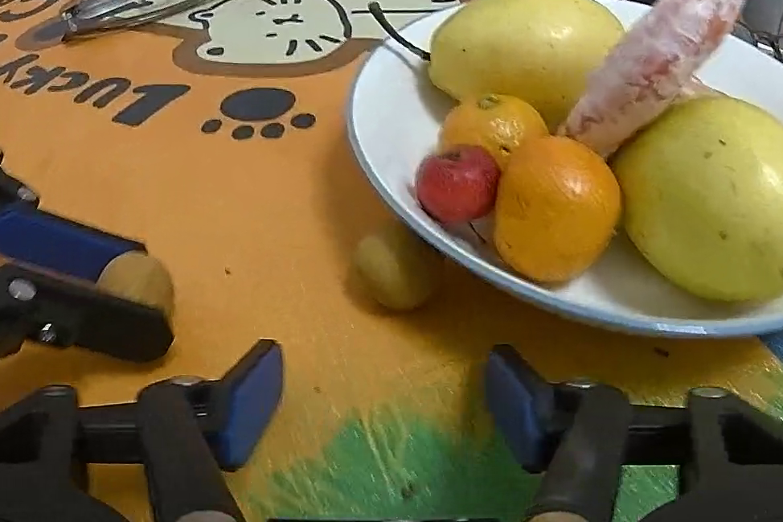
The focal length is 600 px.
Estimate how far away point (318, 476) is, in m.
0.147
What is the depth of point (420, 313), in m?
0.187
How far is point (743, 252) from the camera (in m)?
0.135
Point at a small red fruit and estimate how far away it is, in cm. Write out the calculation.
Pixel: (459, 182)
Edges: (447, 151), (469, 222)
Span in pixels = √((469 - 447)² + (222 - 151)²) = 74 px
Real span ≈ 2.3 cm
Distance from the camera = focal length × real span / span in pixels = 600 × 2.3 / 74 = 18.6 cm
